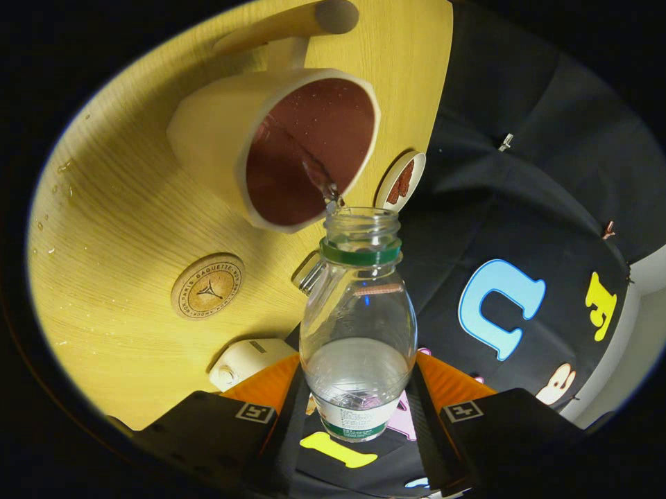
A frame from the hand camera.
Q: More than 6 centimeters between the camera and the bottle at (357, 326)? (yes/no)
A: Yes.
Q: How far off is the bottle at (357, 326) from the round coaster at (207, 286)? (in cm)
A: 18.9 centimeters.
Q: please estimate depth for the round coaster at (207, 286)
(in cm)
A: 21.0 centimeters.
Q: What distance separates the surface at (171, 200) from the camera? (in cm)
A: 13.3 centimeters.
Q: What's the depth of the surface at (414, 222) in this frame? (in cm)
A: 66.3 centimeters.
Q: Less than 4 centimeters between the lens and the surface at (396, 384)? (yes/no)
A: No.
